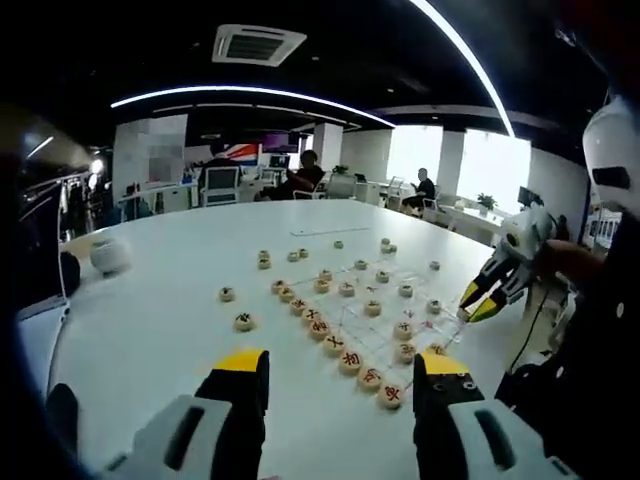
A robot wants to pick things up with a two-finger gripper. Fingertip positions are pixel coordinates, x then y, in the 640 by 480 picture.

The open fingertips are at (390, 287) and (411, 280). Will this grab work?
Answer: No

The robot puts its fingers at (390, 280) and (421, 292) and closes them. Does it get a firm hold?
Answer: No

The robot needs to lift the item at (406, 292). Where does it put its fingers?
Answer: [[389, 285], [422, 298]]

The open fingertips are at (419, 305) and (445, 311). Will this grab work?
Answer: Yes

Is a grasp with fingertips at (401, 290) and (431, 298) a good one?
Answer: No

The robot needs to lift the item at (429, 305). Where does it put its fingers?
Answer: [[421, 303], [445, 312]]

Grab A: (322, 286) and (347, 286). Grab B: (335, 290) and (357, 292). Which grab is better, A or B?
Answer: B

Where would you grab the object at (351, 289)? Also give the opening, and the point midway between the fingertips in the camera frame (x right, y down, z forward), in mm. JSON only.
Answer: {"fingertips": [[332, 288], [360, 292]], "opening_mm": 47, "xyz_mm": [19, 55, 351]}

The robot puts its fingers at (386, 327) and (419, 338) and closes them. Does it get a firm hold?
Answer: Yes

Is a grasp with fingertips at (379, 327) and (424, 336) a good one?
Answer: Yes

